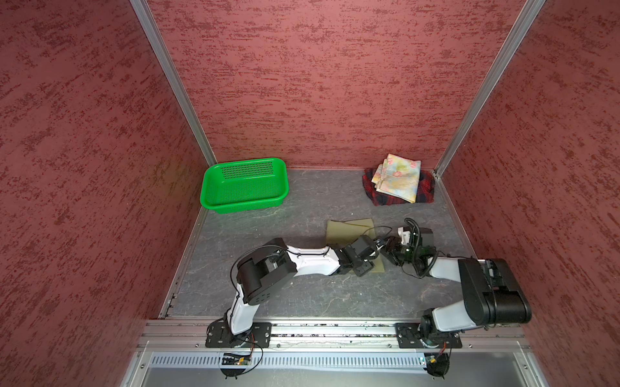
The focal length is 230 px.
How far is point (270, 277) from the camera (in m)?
0.484
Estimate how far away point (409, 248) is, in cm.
82.1
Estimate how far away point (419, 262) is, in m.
0.716
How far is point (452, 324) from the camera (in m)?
0.582
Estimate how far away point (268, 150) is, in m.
1.171
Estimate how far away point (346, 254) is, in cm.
70.8
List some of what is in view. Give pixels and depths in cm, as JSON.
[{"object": "slotted cable duct", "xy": [416, 360], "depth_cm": 71.8}]
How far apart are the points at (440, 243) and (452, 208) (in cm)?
27.3
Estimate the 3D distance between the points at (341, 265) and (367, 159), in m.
0.717
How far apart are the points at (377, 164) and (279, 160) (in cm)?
50.5
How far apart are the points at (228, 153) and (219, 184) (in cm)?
16.6
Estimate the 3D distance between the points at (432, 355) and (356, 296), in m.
0.287
